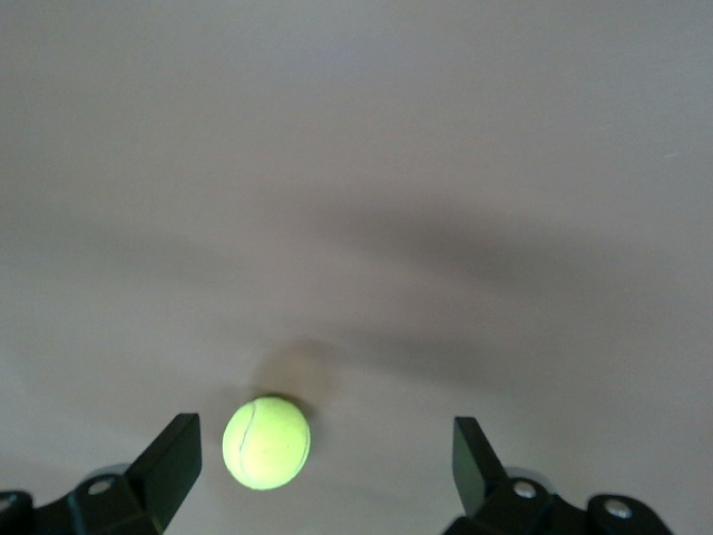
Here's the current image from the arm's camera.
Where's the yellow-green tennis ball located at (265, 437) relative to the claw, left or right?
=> The yellow-green tennis ball located at (265, 437)? left.
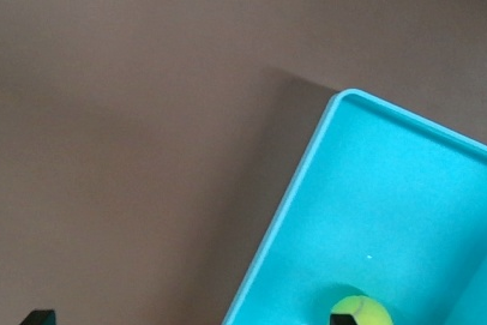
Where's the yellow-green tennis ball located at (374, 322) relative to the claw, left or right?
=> The yellow-green tennis ball located at (374, 322)? right.
